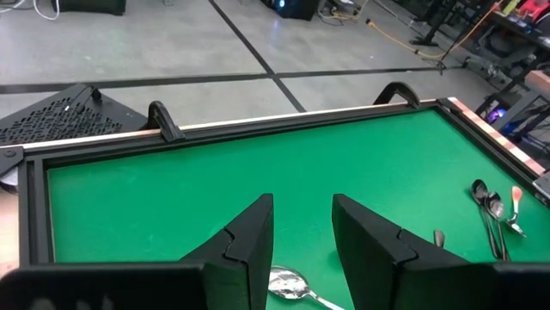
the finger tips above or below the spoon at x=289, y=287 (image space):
above
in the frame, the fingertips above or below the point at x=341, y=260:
above
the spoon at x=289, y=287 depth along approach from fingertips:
13.9 centimetres
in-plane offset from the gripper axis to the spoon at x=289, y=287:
0.2 centimetres to the right, then 17.9 centimetres down
